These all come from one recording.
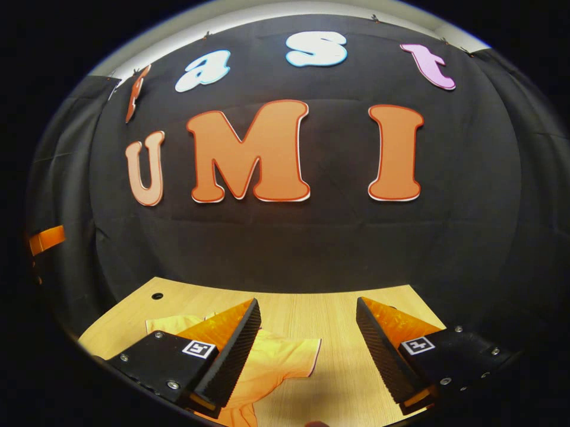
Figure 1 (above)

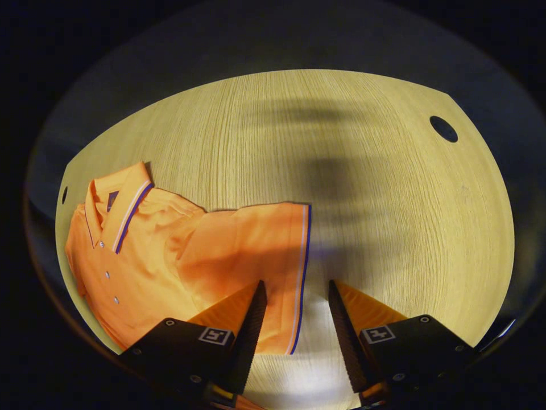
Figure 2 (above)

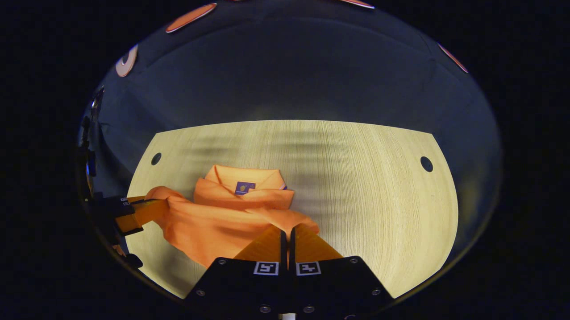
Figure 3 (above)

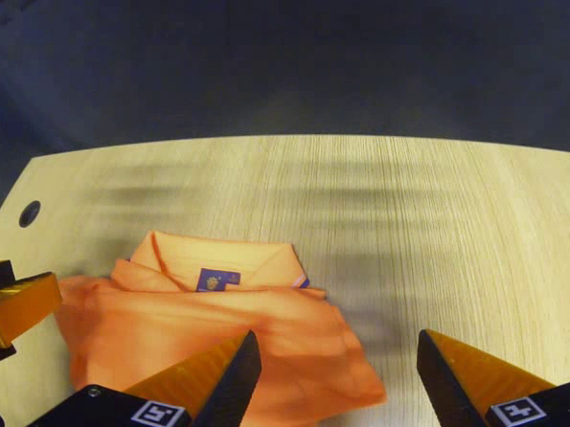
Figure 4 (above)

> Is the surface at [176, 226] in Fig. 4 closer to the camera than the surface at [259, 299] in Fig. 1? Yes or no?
yes
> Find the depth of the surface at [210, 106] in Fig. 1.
approx. 18.8 inches
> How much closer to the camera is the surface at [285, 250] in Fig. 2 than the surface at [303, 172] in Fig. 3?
6.0 inches
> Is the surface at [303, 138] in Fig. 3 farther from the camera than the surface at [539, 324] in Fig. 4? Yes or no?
yes
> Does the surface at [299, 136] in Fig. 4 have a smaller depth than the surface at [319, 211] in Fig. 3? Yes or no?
no
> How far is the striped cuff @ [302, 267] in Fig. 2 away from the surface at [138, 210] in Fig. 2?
approx. 7.1 inches
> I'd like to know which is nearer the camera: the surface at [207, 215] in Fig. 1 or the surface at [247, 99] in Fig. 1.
the surface at [247, 99] in Fig. 1
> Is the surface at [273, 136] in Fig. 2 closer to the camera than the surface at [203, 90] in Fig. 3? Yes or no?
yes
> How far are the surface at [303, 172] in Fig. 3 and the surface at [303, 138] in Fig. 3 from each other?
approx. 4.2 inches
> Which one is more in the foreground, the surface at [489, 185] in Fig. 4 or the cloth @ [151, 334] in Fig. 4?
the cloth @ [151, 334] in Fig. 4
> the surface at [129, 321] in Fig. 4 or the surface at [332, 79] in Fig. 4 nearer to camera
the surface at [129, 321] in Fig. 4
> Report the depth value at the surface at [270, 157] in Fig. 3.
approx. 12.5 inches
